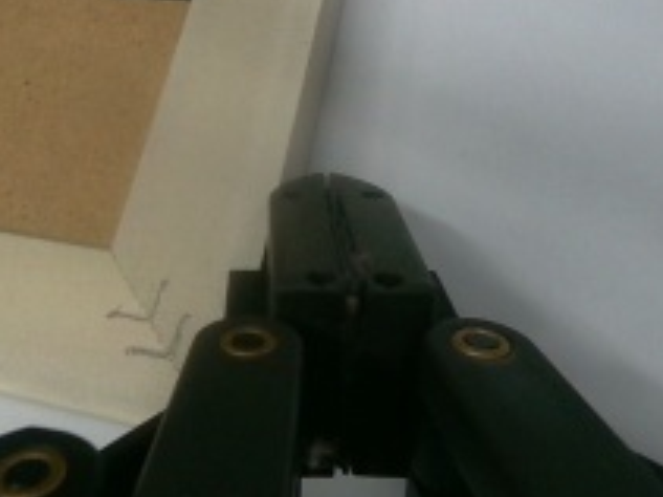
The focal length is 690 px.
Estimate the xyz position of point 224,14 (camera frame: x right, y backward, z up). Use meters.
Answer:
(-0.021, -0.129, 0.046)

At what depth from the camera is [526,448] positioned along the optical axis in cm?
6.0

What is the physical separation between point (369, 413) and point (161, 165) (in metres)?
0.063

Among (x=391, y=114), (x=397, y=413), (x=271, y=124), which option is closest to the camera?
(x=397, y=413)

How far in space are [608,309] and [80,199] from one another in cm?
9.4

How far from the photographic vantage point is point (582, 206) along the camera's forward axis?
0.123 metres

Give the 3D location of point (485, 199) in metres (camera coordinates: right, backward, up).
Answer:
(0.027, -0.124, 0.009)

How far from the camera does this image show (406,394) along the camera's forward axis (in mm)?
80

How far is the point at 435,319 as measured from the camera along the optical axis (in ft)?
0.258

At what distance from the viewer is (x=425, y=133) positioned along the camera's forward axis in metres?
0.130

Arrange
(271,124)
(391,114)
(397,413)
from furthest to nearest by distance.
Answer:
1. (391,114)
2. (271,124)
3. (397,413)

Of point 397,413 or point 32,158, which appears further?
point 32,158

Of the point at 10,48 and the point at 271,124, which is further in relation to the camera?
the point at 10,48

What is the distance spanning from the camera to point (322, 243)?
85 millimetres

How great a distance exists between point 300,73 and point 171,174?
0.029m

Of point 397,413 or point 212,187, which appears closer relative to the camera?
point 397,413

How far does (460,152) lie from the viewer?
0.419 feet

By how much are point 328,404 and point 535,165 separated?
0.220 ft

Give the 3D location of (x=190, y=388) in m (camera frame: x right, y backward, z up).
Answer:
(-0.014, -0.065, -0.013)

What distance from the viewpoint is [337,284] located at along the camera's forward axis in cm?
7.7

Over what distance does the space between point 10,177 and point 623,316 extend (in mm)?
114

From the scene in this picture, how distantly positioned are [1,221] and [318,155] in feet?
0.209

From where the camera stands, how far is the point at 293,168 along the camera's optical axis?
110mm
